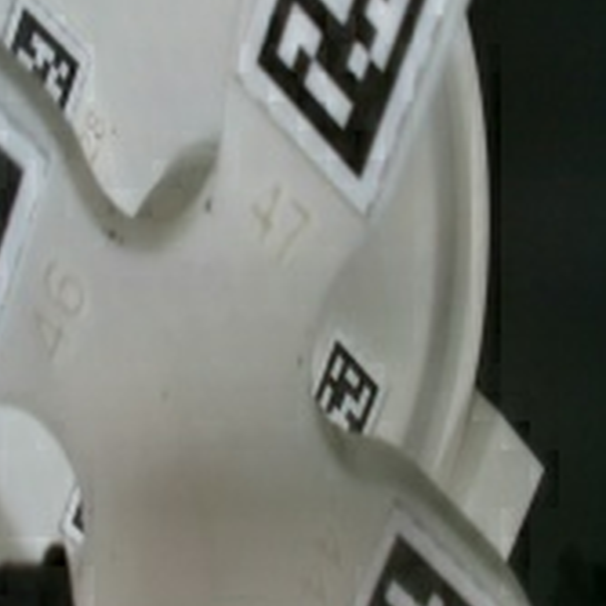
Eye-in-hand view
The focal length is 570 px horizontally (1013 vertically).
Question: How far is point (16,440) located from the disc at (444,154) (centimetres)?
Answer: 16.5 centimetres

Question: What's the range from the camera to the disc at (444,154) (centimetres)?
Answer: 21.5 centimetres

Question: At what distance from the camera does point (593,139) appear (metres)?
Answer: 0.228 metres

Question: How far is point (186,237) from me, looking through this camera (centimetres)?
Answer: 9.2 centimetres

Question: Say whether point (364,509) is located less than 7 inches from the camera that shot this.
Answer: yes

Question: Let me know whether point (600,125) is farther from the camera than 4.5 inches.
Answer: yes

